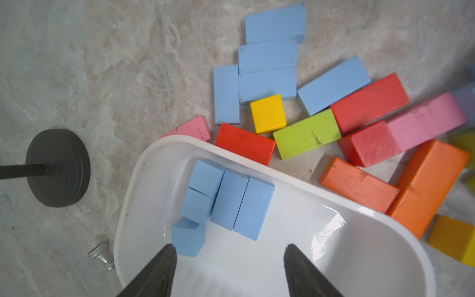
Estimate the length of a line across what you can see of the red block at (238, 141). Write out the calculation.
Physical size ~ 5.8 cm
Opposite edges: (218, 134), (272, 153)
Size in pixels = sqrt((272 - 218)**2 + (153 - 134)**2) = 57 px
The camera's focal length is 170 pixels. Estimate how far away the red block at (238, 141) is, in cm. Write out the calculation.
Depth = focal length * physical size / size in pixels = 170 * 5.8 / 57 = 17.3 cm
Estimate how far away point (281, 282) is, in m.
0.186
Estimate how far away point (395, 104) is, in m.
0.147
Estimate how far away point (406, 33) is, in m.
0.155
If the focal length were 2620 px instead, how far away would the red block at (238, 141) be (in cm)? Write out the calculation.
Depth = focal length * physical size / size in pixels = 2620 * 5.8 / 57 = 266.6 cm
